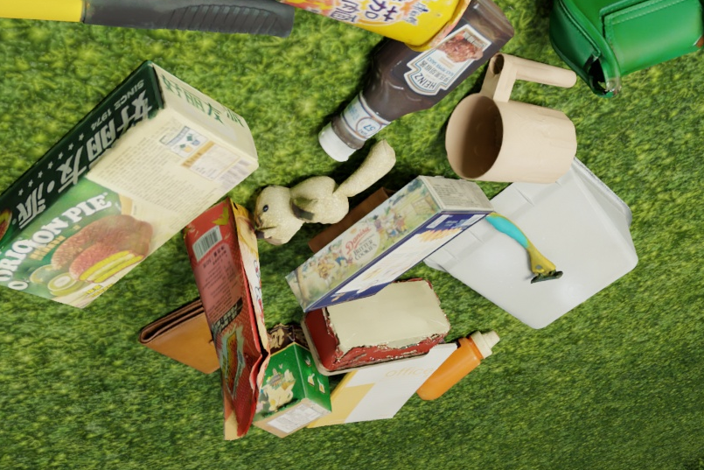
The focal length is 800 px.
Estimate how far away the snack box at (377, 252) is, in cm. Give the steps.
Edges: (301, 306), (477, 184)
Real span ≈ 22.6 cm
Span in the image = √((477 - 301)² + (306 - 184)²) = 214 px
Distance from the camera = focal length · real span / span in the image = 800 · 22.6 / 214 = 84.5 cm
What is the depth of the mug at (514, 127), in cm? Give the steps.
Edges: (444, 135), (576, 135)
Real span ≈ 12.9 cm
Span in the image = 576 - 444 = 132 px
Distance from the camera = focal length · real span / span in the image = 800 · 12.9 / 132 = 78.2 cm
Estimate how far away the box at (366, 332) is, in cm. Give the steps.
Edges: (312, 353), (441, 307)
Real span ≈ 16.8 cm
Span in the image = √((441 - 312)² + (353 - 307)²) = 137 px
Distance from the camera = focal length · real span / span in the image = 800 · 16.8 / 137 = 98.1 cm
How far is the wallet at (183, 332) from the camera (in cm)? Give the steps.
Edges: (138, 341), (204, 308)
Real span ≈ 8.8 cm
Span in the image = √((204 - 138)² + (341 - 308)²) = 74 px
Distance from the camera = focal length · real span / span in the image = 800 · 8.8 / 74 = 95.1 cm
